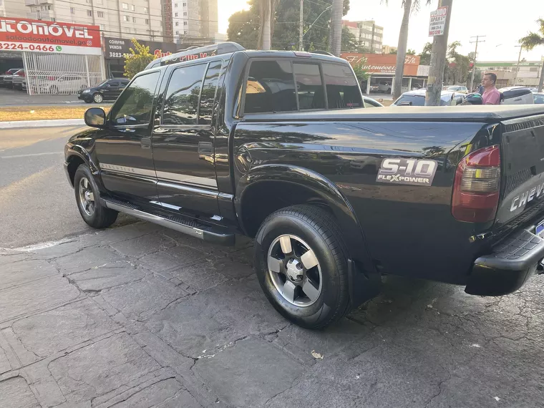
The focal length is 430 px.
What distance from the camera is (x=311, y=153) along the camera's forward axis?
2.81 m

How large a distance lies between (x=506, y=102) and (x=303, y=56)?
10050mm

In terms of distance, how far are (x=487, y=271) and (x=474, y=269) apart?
6cm

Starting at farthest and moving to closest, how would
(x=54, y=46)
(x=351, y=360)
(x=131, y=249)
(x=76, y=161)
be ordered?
(x=54, y=46), (x=76, y=161), (x=131, y=249), (x=351, y=360)

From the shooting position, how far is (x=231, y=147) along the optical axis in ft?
11.1

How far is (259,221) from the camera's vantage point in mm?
3615

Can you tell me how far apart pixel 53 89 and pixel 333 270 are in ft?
114

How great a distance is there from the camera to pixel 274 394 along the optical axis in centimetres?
242

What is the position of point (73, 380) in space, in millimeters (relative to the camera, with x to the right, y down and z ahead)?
(-1194, 1060, 2572)

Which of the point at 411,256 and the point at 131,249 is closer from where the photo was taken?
the point at 411,256

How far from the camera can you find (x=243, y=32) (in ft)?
166

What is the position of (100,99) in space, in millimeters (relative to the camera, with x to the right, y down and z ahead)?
(-11008, -6688, 27484)

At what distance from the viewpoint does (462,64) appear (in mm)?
77375

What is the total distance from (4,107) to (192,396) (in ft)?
80.0

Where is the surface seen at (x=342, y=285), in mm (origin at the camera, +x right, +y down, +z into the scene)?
(456, 530, 2766)

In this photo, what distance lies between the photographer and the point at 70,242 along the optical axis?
4961 mm

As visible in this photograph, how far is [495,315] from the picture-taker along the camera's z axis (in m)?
3.25

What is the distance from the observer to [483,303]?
3445mm

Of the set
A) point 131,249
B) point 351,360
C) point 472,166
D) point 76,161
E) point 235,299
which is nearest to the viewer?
point 472,166

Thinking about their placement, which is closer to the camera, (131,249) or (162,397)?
(162,397)

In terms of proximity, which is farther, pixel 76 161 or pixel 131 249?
pixel 76 161

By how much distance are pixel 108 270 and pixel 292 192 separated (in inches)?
83.2

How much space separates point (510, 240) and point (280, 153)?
5.01 ft
